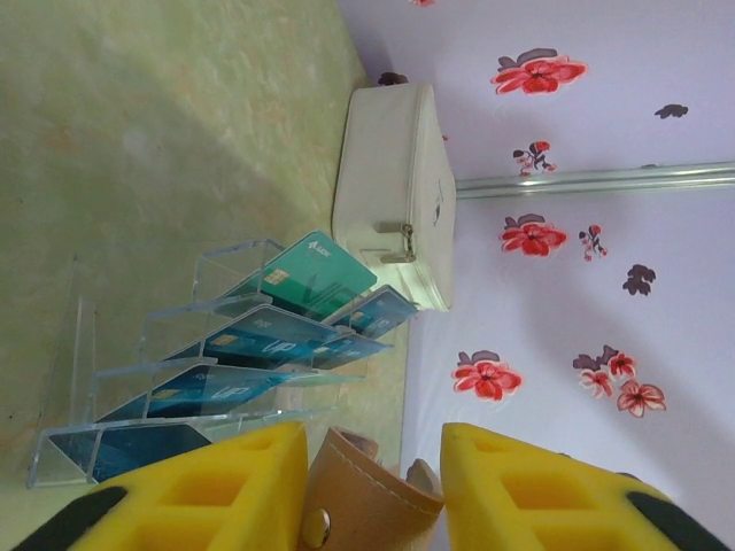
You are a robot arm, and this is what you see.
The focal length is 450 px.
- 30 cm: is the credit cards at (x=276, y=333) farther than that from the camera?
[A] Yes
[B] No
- [B] No
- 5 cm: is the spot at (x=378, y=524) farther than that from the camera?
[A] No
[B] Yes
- [B] Yes
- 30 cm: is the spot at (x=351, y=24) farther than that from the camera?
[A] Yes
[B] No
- [A] Yes
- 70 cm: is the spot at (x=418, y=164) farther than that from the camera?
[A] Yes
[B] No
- [B] No
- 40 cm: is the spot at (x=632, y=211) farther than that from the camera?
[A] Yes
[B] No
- [A] Yes
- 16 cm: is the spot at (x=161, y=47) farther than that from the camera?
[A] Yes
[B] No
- [A] Yes
